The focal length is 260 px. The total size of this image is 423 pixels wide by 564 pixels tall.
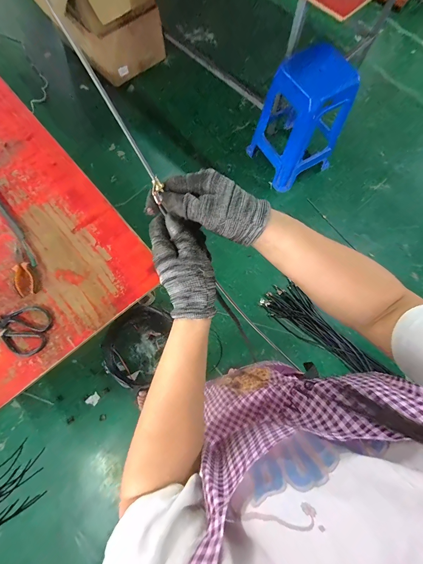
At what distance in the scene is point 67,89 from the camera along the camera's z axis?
1865 mm

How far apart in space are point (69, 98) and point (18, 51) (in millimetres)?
411

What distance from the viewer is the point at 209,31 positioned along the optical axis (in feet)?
6.824

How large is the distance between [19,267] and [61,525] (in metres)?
1.384

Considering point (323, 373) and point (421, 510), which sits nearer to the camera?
point (421, 510)

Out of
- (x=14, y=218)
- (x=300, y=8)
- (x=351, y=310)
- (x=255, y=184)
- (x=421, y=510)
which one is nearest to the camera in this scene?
(x=421, y=510)

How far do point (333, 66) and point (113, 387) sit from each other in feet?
5.952

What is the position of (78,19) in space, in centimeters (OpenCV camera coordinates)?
(-80.5, -158.9, 158.1)

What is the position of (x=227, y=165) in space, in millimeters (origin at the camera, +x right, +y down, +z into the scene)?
(100, -751, 1691)

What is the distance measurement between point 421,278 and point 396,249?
0.694 ft

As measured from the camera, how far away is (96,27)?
1.564 m

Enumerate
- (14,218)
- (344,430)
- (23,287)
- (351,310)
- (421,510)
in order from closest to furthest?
1. (421,510)
2. (344,430)
3. (351,310)
4. (23,287)
5. (14,218)

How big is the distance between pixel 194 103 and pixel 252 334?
150.1 centimetres

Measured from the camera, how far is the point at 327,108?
121.1cm

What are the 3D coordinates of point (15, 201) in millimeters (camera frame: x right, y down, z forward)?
(-565, -233, 752)

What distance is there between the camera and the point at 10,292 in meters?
0.667

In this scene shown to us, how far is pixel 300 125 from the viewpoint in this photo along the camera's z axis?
4.257ft

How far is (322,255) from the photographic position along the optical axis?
0.988ft

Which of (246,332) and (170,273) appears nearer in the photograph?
(170,273)

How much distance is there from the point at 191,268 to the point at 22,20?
8.385ft

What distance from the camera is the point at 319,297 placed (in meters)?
0.334

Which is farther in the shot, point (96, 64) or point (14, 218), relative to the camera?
point (96, 64)

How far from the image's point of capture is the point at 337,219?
1515 millimetres
